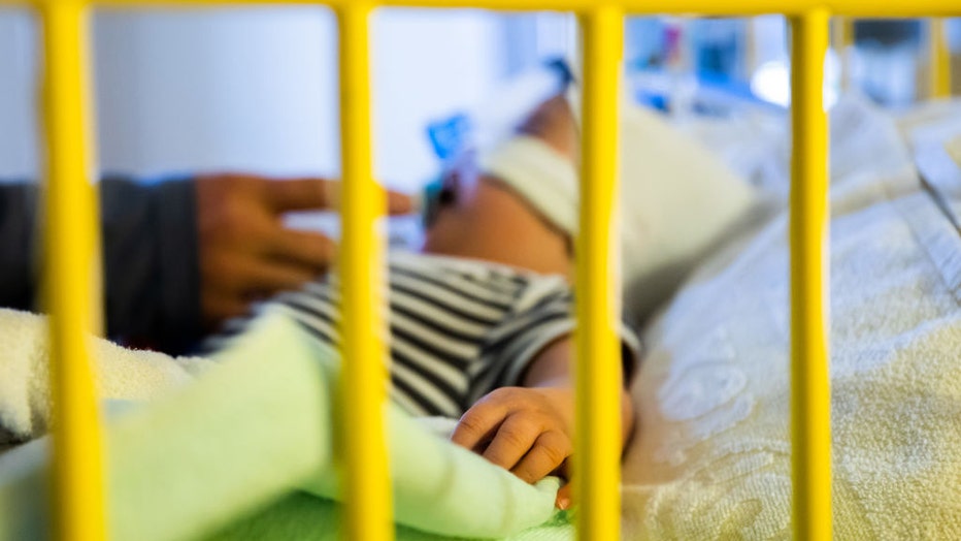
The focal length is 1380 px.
How distant is the black and white striped shirt at [454, 326] from the baby at [487, 306]? Reply in plain English. approx 3.6 cm
What is the distance between the camera and the baby? Reply in plain English. Somewhere near 98.3 cm.
